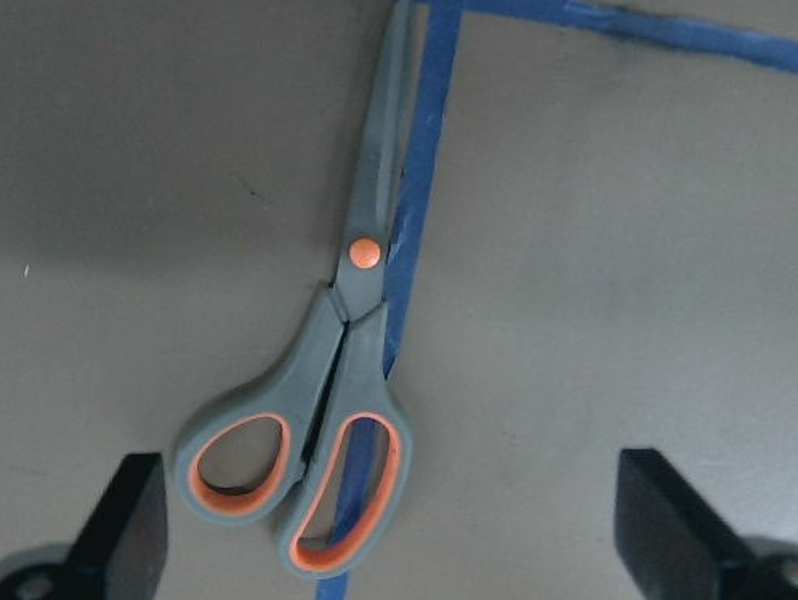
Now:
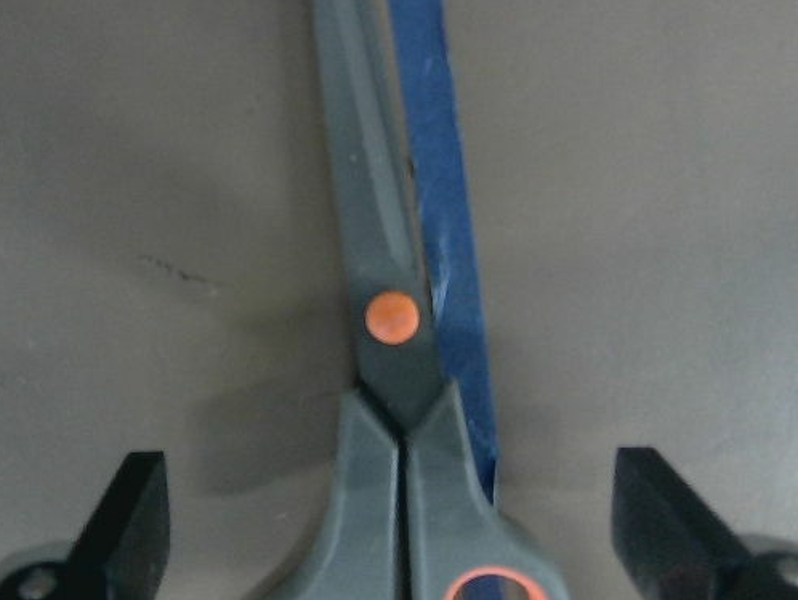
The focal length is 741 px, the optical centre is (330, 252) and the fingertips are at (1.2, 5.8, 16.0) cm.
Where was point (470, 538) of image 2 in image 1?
[367, 394]
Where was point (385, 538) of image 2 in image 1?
[319, 380]
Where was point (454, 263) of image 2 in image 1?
[408, 234]
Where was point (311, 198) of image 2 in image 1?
[340, 171]
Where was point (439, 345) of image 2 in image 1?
[385, 278]
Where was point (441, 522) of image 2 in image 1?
[354, 379]
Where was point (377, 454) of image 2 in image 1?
[330, 330]
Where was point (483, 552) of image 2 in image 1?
[372, 404]
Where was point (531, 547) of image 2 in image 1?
[400, 411]
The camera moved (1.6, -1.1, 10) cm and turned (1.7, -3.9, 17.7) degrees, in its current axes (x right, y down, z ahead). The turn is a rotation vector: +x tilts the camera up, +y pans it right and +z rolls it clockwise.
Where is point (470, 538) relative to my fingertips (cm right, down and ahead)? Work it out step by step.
In image 1: (367, 394)
Lens distortion: small
Corrected for the turn = (367, 394) rotated by (-1.7, 3.9, -17.7) degrees = (463, 392)
Disparity in y = 392 - 538 = -146 px
Pixels from centre = 392 - 252 = 140 px
Depth = (focal length * move down - pixels from centre * move ahead) / disparity = (741 * (-1.1) - 140 * 10) / (-146) = (-815.1 - 1400) / (-146) = -2215.1 / (-146) = 15.2 cm
Right of the camera = (x - centre x) * depth / focal length = (470 - 330) * 15.2 / 741 = 2.9 cm
Down from the camera = (y - centre y) * depth / focal length = (538 - 252) * 15.2 / 741 = 5.9 cm
Offset = (right, down, depth) - fingertips = (2.9, 5.9, 15.2) - (1.2, 5.8, 16.0) = (1.7, 0.1, -0.8) cm
Would the fingertips close on that exact spot? yes
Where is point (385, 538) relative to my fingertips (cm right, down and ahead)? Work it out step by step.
In image 1: (319, 380)
Lens distortion: small
Corrected for the turn = (319, 380) rotated by (-1.7, 3.9, -17.7) degrees = (412, 392)
Disparity in y = 392 - 538 = -146 px
Pixels from centre = 392 - 252 = 140 px
Depth = (focal length * move down - pixels from centre * move ahead) / disparity = (741 * (-1.1) - 140 * 10) / (-146) = (-815.1 - 1400) / (-146) = -2215.1 / (-146) = 15.2 cm
Right of the camera = (x - centre x) * depth / focal length = (385 - 330) * 15.2 / 741 = 1.1 cm
Down from the camera = (y - centre y) * depth / focal length = (538 - 252) * 15.2 / 741 = 5.9 cm
Offset = (right, down, depth) - fingertips = (1.1, 5.9, 15.2) - (1.2, 5.8, 16.0) = (-0.1, 0.1, -0.8) cm
Would the fingertips close on that exact spot? yes
